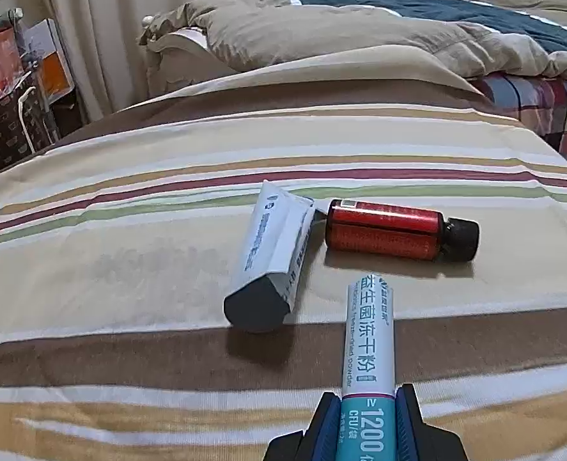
depth at the point at (41, 279): 20 cm
depth at the point at (103, 382): 14 cm
depth at the point at (107, 202): 26 cm
depth at the point at (353, 242): 18 cm
depth at the point at (502, 87): 50 cm
depth at the point at (111, 170): 30 cm
3D dist the point at (502, 87) to the point at (401, 42): 19 cm
depth at the point at (401, 42): 43 cm
